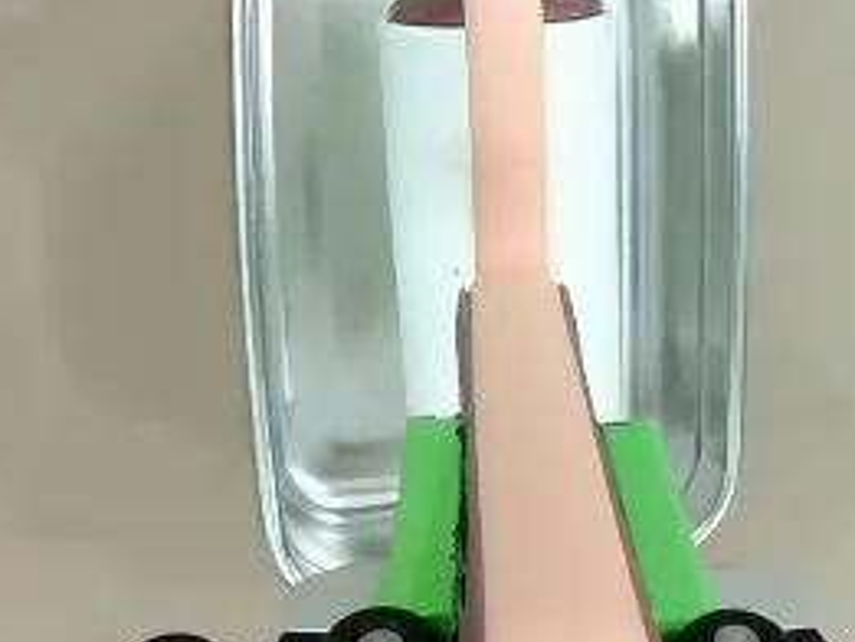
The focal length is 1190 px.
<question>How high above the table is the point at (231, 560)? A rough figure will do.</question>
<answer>0 centimetres</answer>
